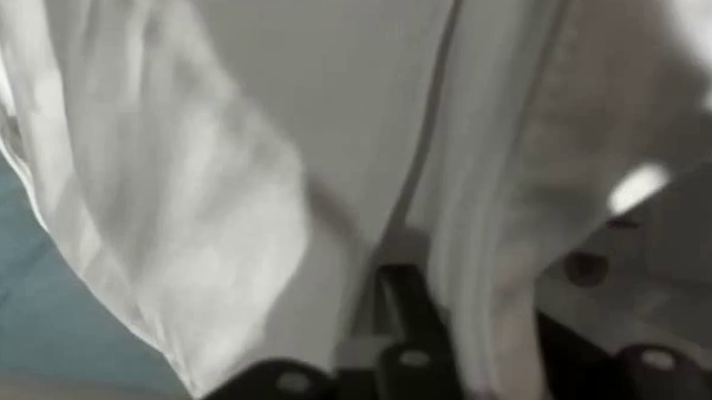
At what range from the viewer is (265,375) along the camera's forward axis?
0.118 m

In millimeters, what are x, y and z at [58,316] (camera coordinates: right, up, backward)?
(-367, -144, -1038)

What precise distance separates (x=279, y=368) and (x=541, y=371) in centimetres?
3.8

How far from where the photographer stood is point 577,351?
0.130 meters

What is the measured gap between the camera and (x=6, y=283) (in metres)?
0.964

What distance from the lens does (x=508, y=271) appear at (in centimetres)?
12.7

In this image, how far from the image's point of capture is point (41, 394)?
1.145 metres

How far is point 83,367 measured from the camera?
3.753ft

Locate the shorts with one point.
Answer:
(260, 50)

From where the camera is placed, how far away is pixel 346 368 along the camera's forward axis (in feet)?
0.435

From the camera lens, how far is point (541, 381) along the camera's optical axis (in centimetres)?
12.3

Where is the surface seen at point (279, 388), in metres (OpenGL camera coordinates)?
(-0.010, -0.026, -0.116)
